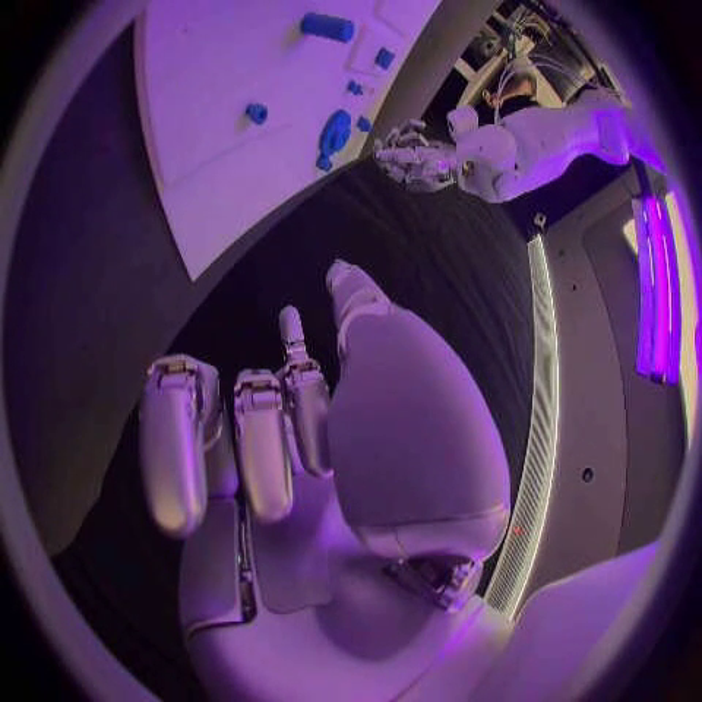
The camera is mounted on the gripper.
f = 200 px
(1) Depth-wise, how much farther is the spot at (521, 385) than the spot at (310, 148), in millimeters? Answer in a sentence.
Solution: My estimate is 877 mm.
